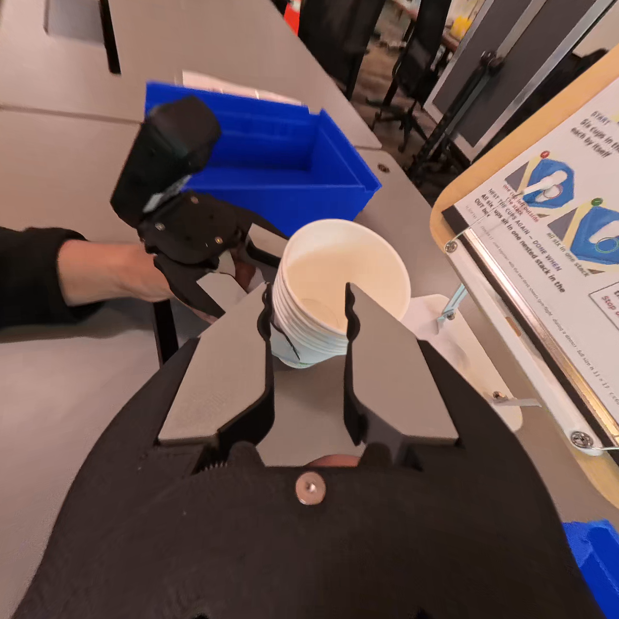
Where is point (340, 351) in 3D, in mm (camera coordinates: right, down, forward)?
(22, 29, 180)

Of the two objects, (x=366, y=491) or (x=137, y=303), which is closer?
(x=366, y=491)

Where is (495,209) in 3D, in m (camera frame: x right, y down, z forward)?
(0.188, -0.101, 0.263)

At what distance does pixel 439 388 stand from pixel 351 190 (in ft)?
1.156

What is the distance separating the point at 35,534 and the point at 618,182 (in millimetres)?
515

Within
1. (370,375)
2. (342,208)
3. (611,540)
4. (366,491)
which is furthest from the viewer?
(342,208)

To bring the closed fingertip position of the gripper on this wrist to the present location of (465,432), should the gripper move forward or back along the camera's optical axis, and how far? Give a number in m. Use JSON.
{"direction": "back", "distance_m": 0.089}

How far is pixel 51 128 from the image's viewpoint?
0.385m

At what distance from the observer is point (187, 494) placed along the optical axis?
0.159 ft

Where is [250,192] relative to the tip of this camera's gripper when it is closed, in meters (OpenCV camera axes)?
(-0.069, -0.122, 0.152)

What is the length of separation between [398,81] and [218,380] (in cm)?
325.9

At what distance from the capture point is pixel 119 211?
7.80 inches

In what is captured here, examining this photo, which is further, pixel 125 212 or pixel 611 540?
pixel 611 540

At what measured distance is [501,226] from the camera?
0.257m

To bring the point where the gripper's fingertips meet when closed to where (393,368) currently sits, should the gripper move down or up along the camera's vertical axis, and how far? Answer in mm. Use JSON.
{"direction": "down", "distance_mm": 33}

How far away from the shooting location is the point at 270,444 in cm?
26.4

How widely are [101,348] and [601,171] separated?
47.5 cm

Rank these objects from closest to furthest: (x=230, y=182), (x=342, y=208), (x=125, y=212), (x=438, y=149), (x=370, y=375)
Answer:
1. (x=370, y=375)
2. (x=125, y=212)
3. (x=342, y=208)
4. (x=230, y=182)
5. (x=438, y=149)

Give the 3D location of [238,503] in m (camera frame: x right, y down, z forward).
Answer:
(-0.013, 0.035, 0.047)

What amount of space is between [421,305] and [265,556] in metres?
0.438

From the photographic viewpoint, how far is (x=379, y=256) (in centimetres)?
19.2

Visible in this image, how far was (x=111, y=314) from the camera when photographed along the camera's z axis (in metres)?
0.281

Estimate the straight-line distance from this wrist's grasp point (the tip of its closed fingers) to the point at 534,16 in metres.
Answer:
0.793

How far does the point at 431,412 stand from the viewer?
0.224 ft

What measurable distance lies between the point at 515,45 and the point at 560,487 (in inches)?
32.03

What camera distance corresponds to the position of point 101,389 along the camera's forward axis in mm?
244

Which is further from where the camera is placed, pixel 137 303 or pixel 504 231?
pixel 137 303
